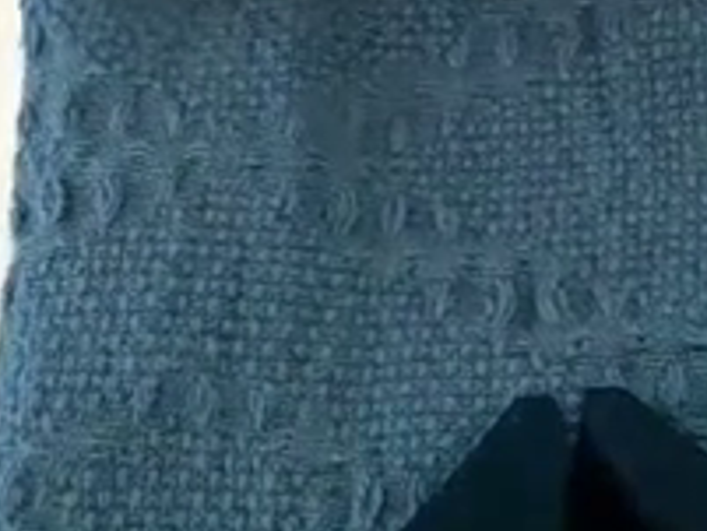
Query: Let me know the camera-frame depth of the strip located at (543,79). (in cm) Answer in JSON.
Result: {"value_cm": 12.7}
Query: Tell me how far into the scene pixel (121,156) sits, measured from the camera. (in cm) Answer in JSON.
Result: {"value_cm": 13.3}
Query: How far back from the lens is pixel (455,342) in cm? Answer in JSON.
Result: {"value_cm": 11.7}
